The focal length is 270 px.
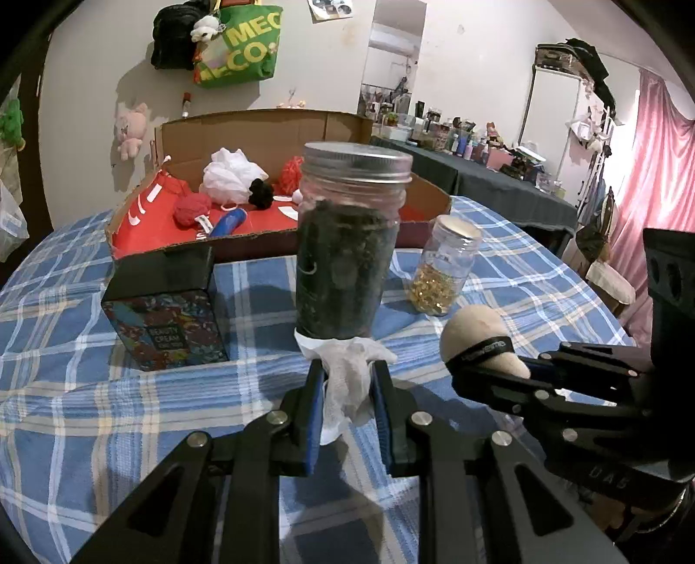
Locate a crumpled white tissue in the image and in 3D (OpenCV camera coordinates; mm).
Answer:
(347, 382), at (0, 36, 115)

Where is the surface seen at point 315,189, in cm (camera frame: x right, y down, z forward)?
(-1.5, -5.3, 11.8)

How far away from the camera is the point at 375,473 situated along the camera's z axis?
0.387ft

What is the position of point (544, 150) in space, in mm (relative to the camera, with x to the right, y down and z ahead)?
(1377, -1061, 1260)

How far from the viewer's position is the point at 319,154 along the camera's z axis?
0.11m

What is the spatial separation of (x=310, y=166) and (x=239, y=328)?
125 millimetres

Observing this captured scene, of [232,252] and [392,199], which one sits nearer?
[392,199]

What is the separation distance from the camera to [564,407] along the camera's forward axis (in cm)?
7.8

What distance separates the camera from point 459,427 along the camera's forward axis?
14.2 centimetres

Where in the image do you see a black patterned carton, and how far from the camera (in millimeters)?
(167, 313), 116 millimeters

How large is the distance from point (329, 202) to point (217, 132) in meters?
0.37

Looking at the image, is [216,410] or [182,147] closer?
[216,410]

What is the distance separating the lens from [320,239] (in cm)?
13.1

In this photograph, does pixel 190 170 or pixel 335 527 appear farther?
pixel 190 170

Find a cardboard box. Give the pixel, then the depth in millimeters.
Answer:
(269, 236), 215 millimeters

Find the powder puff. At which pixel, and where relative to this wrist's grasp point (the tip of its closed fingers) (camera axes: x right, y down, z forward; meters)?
(480, 336), offset (0.066, -0.017, -0.010)

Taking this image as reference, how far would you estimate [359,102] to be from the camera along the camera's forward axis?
1050mm

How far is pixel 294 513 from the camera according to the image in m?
0.10

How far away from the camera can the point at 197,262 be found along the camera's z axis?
5.09 inches

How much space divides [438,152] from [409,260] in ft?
3.79

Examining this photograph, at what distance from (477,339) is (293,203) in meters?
0.33
